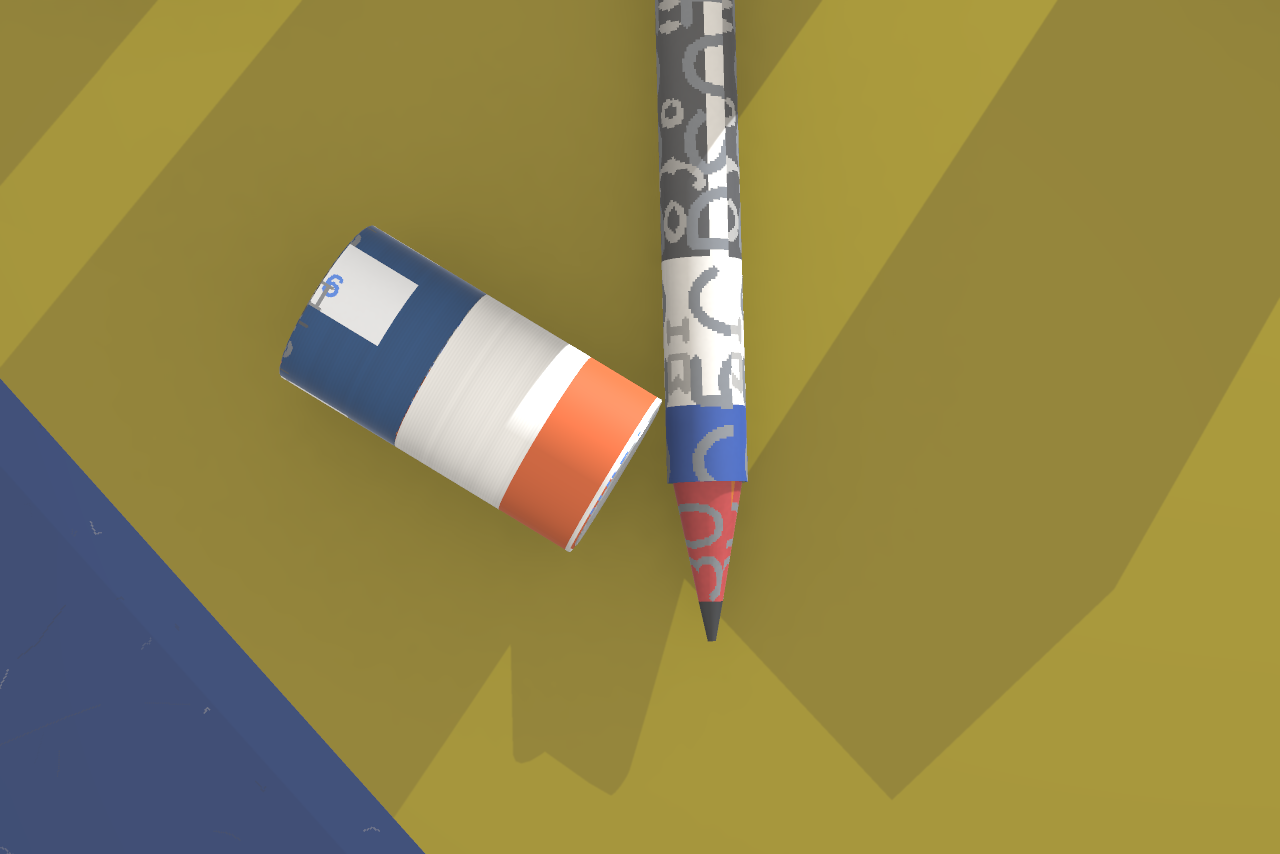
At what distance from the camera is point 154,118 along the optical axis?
35.6 cm

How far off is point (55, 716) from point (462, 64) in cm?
61.3

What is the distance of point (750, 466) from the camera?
0.353m

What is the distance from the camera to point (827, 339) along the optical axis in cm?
35.5

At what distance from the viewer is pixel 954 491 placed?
35.3 centimetres

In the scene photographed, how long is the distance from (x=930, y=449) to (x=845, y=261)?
3.1 cm

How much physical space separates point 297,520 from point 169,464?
0.070 ft

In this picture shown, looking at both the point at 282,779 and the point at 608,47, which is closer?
the point at 608,47

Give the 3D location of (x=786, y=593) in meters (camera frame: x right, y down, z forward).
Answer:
(0.022, 0.025, 0.352)

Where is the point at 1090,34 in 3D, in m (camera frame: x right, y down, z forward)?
(0.069, -0.060, 0.357)

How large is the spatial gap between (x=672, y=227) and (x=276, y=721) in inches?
23.71

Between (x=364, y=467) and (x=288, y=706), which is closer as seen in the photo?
(x=364, y=467)

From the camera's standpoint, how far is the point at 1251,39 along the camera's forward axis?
1.173ft

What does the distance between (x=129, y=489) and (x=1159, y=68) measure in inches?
6.68

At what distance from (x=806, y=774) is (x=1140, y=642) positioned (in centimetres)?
5.4

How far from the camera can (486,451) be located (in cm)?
32.9

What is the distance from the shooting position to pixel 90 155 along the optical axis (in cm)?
35.6

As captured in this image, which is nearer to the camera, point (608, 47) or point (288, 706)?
point (608, 47)

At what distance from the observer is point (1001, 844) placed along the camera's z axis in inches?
13.78

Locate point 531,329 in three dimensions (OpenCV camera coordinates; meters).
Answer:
(-0.016, -0.014, 0.336)

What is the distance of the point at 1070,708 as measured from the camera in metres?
0.351
